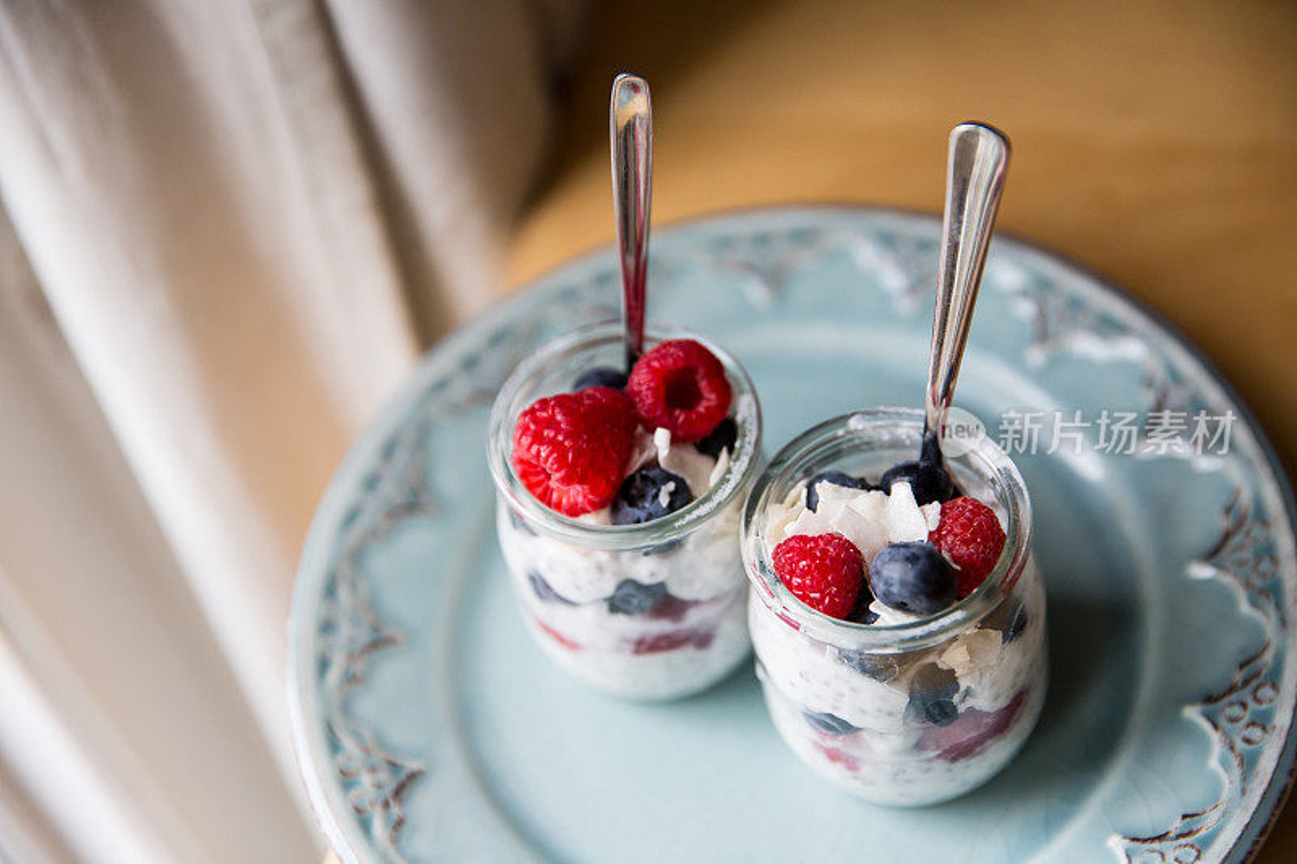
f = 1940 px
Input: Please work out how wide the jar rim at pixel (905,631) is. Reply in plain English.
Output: 6.6 centimeters wide.
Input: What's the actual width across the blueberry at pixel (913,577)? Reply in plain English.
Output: Around 2.0 centimeters across.
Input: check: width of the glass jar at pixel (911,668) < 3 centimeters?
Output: no
